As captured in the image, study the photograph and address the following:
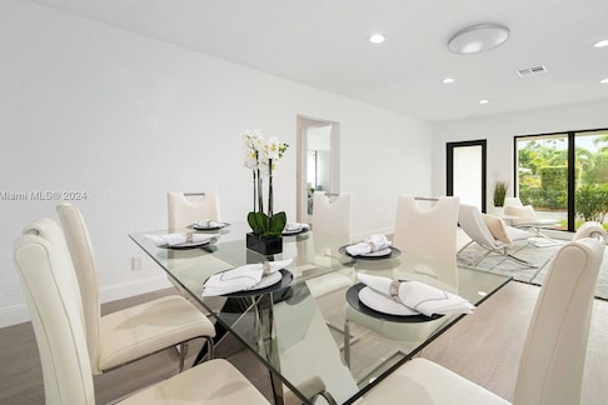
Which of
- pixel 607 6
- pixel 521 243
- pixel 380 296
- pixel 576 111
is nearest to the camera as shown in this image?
pixel 380 296

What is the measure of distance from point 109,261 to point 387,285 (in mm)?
2790

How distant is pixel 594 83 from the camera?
153 inches

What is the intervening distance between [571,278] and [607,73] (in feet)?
16.1

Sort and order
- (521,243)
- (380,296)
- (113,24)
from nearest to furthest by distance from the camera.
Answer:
1. (380,296)
2. (113,24)
3. (521,243)

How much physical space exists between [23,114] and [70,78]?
1.49ft

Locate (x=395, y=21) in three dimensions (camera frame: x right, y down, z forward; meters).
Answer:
(0.82, -1.59, 2.51)

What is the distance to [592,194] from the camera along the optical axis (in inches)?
198

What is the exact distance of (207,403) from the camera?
2.97ft

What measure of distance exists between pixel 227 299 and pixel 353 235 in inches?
160

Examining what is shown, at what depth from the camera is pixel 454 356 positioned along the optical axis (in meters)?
1.86

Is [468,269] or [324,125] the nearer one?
[468,269]

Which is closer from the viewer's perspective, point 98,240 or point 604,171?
point 98,240

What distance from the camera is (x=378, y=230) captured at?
564 centimetres

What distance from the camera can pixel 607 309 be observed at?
2.39 m

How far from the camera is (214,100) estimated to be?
3.42m

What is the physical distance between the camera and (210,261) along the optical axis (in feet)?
5.35

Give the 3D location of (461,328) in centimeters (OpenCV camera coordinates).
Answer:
(122, 96, 221)

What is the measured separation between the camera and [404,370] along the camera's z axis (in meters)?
0.96

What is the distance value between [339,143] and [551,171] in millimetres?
4320

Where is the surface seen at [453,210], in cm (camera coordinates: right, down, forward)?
(101, 5, 191)

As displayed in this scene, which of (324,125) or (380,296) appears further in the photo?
(324,125)

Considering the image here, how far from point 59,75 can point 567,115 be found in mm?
7370
